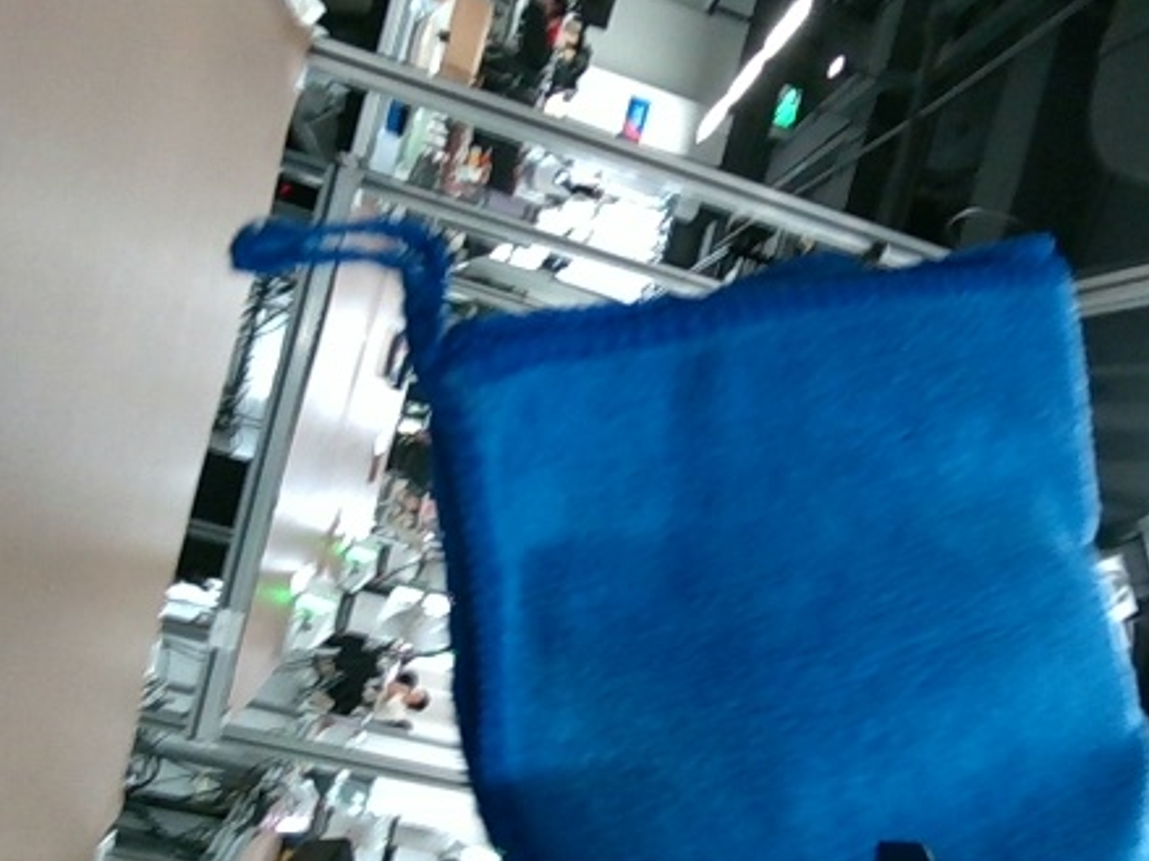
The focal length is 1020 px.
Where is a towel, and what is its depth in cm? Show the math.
Location: (783, 624)
Endpoints: (462, 726), (1119, 642)
Size in the image = √((1119 − 462)² + (726 − 642)²) = 662 px
Physical size ≈ 12.3 cm
Depth = focal length × physical size / size in the image = 1020 × 12.3 / 662 = 19.0 cm
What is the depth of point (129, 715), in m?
1.371
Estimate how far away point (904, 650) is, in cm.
18.1
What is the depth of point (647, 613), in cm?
17.7
